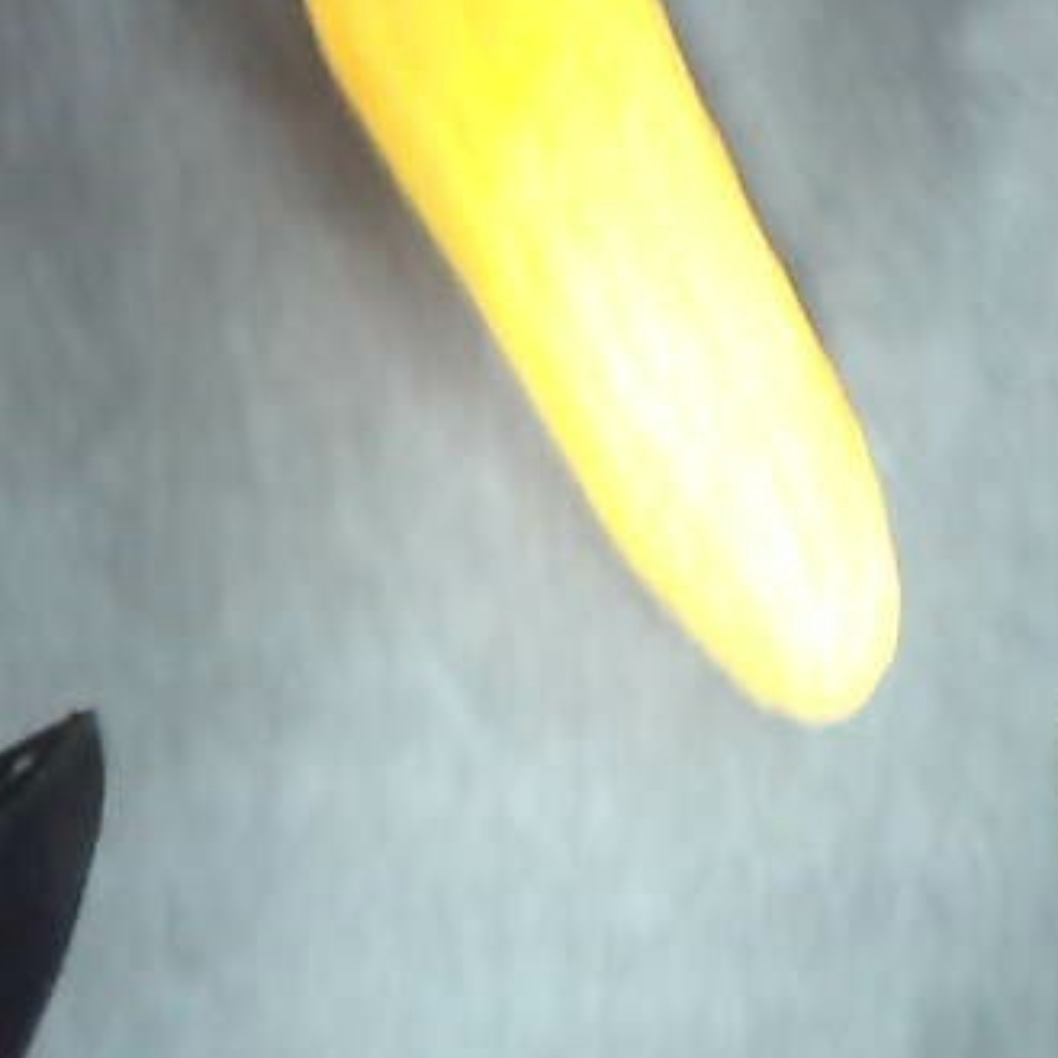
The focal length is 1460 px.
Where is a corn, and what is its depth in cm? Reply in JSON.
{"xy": [599, 246], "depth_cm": 18.6}
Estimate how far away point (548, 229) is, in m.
0.184
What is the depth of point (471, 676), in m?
0.230
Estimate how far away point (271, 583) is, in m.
0.221
